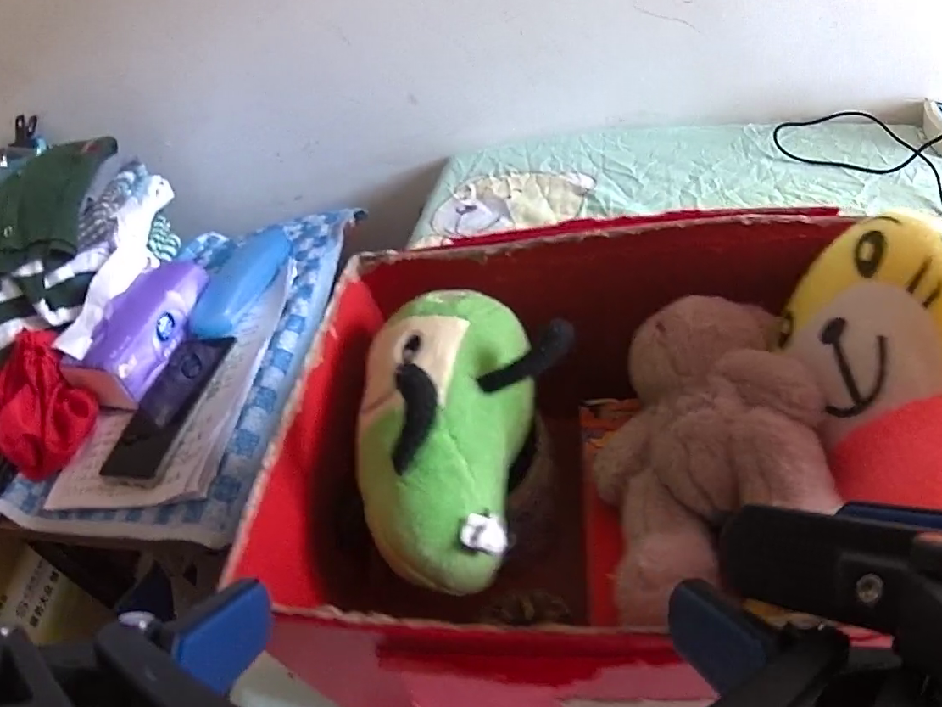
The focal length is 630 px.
purple tissue pack (x, y) ... (x=143, y=327)
yellow tiger plush pixel ... (x=915, y=327)
brown plush bear (x, y) ... (x=703, y=420)
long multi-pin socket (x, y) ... Not visible
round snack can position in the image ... Not in frame
